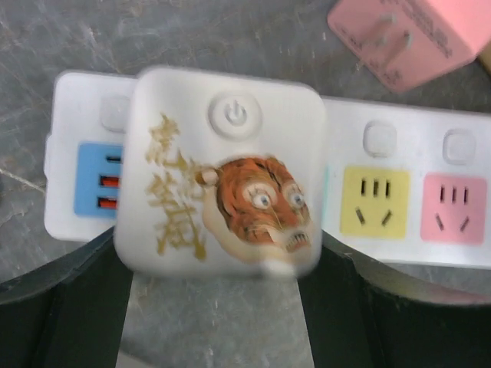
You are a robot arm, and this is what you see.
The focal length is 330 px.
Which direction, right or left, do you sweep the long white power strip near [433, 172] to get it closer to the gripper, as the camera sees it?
Left.
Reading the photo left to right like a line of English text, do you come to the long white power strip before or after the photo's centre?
After.
